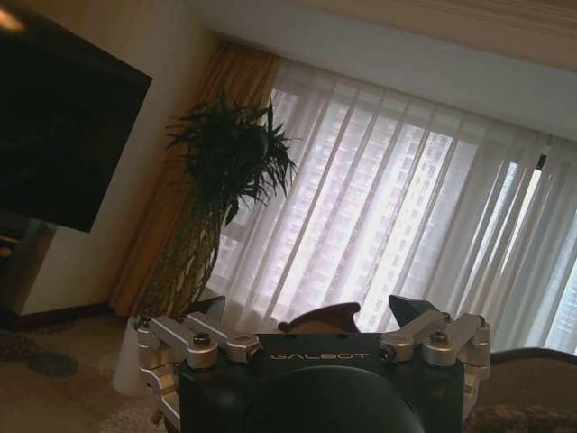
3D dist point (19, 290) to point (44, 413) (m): 0.84
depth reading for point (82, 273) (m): 2.35
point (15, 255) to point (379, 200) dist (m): 2.30
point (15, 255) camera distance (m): 2.05
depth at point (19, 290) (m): 2.04
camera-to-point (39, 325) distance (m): 2.15
